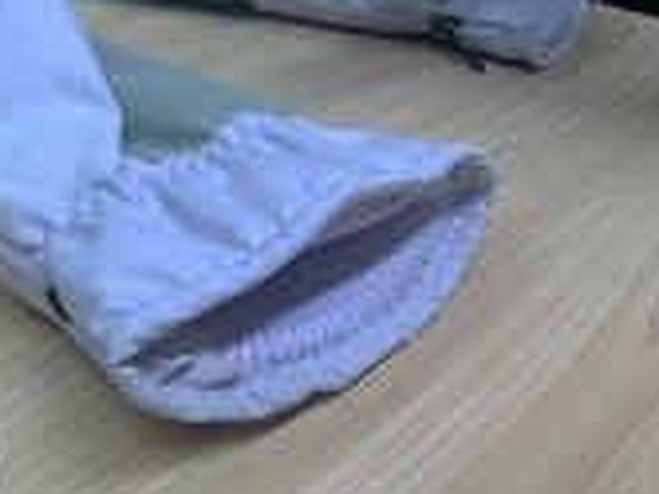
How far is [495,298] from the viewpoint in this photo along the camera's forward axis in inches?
8.95

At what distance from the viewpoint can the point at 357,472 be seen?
17.3 cm

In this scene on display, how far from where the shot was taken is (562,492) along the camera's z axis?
6.75 inches

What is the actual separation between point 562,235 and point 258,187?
0.10 metres

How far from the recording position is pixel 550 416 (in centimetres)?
19.0

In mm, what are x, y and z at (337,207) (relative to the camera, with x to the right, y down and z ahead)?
(2, -8, 186)

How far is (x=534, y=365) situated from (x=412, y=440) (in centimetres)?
4.1

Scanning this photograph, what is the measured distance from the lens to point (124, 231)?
189mm

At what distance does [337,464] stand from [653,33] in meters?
0.31

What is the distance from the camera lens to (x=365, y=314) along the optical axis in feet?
0.67

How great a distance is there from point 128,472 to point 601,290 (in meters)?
0.13

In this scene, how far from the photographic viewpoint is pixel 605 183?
0.28 meters

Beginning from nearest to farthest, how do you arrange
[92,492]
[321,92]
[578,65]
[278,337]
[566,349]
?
[92,492] → [278,337] → [566,349] → [321,92] → [578,65]

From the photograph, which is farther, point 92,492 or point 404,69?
point 404,69

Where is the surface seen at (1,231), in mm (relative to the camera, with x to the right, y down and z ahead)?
(-77, -4, 199)

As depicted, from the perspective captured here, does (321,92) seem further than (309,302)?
Yes

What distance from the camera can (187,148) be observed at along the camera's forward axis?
0.744 ft

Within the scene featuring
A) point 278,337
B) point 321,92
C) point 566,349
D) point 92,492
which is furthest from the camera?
point 321,92

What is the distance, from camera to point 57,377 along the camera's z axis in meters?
0.19

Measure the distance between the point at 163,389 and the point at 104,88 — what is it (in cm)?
10.6

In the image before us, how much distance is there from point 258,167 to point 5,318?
0.244ft

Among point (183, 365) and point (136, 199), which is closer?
point (183, 365)

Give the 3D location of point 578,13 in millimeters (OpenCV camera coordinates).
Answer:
(105, -98, 371)
